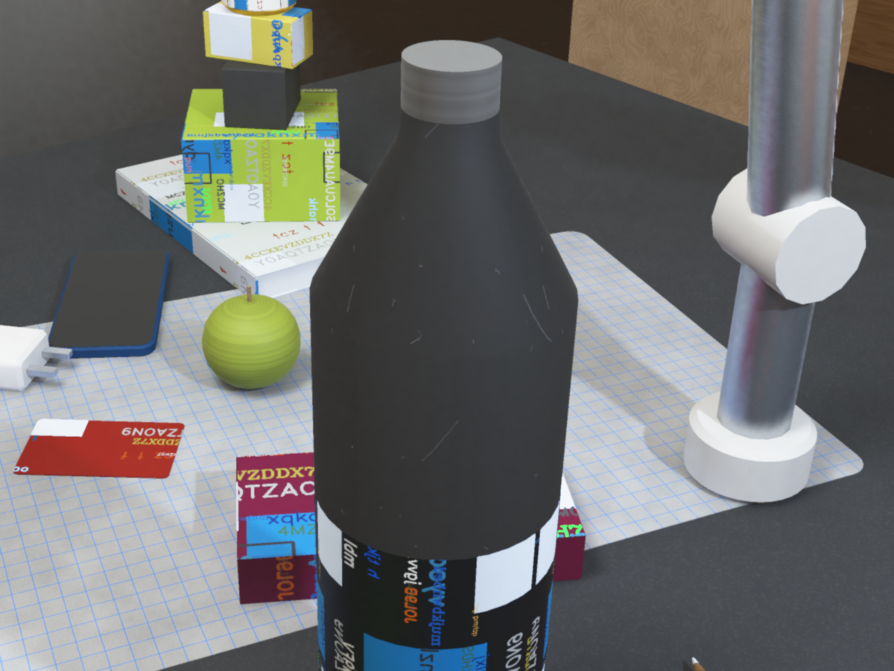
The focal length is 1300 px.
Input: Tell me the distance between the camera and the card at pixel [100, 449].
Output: 738 mm
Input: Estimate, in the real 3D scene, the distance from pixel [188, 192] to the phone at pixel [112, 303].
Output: 114 mm
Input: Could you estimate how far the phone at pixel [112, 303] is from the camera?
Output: 870 mm
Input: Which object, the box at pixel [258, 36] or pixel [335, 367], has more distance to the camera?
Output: the box at pixel [258, 36]
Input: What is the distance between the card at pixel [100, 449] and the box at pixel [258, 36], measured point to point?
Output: 334 mm
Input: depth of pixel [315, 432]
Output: 439 mm
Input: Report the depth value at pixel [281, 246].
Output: 924 mm
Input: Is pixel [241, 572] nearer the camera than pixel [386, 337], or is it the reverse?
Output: pixel [386, 337]
